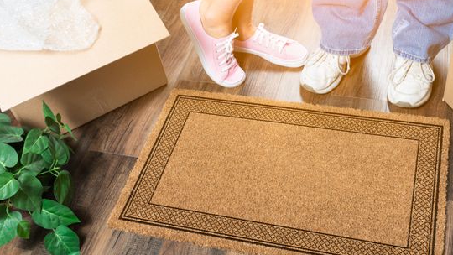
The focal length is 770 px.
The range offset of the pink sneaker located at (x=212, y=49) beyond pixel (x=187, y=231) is 0.27m.
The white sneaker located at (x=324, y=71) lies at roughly 1.92m from the camera.
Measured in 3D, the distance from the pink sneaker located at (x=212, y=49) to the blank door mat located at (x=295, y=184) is 0.44m.
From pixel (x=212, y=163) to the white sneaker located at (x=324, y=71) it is 0.37m.
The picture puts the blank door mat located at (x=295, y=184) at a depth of 1.76m.
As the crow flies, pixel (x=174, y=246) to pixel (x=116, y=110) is 0.44m.
